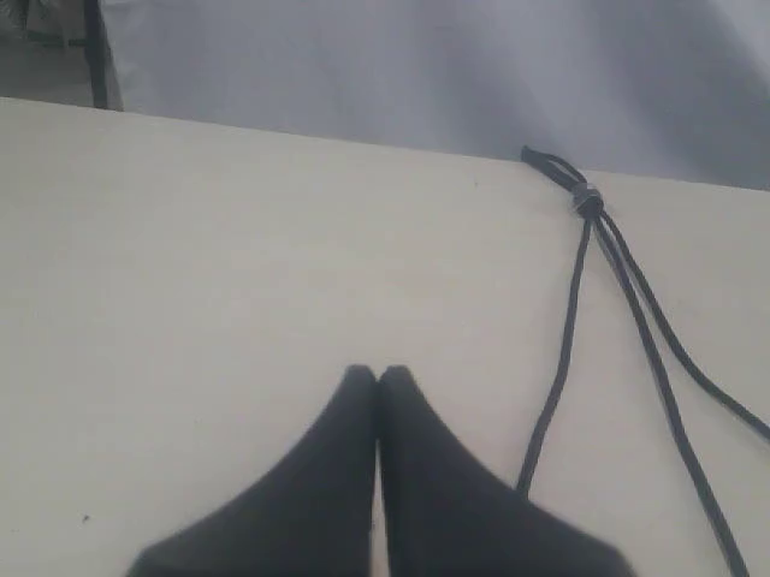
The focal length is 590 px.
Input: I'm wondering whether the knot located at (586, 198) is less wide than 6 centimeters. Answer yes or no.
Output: Yes.
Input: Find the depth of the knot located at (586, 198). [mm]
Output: 609 millimeters, roughly.
